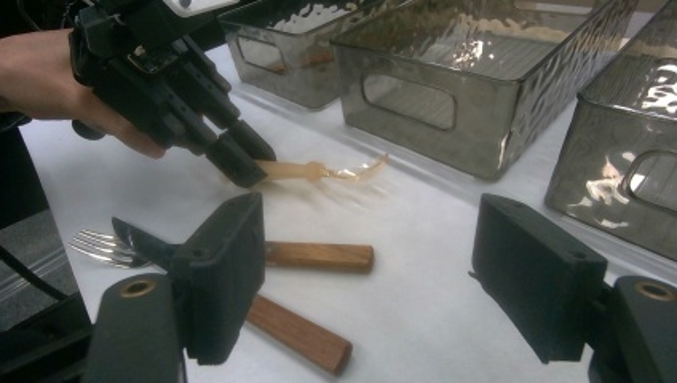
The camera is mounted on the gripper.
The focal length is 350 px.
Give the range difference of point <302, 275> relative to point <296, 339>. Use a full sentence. Along the optical axis, point <302, 275> lies beyond point <296, 339> by 1.6in.
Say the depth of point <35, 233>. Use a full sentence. The image puts point <35, 233> at a depth of 51.5in.
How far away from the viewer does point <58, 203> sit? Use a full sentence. In camera coordinates, point <58, 203> has a depth of 11.5in.
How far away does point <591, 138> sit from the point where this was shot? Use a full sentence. From where the picture was taken, point <591, 138> is about 6.8in away.
